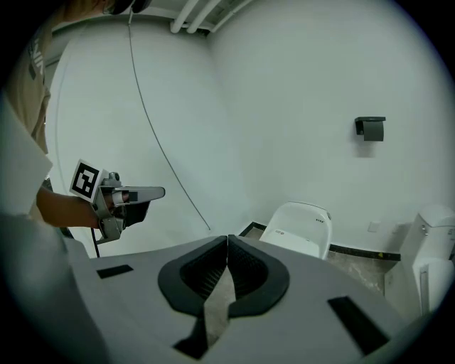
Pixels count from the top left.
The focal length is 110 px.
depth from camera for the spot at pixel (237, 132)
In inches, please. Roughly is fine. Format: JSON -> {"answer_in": 42}
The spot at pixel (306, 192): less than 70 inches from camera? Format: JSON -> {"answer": true}
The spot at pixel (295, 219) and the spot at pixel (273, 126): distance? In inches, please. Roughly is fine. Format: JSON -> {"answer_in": 29}
